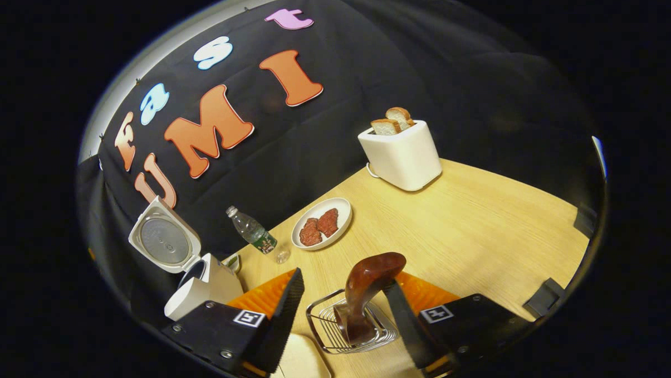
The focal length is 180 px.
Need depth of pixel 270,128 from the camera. 620 millimeters from the camera.
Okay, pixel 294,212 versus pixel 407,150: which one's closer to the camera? I'd say pixel 407,150.
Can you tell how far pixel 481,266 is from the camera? 169 millimeters or so.
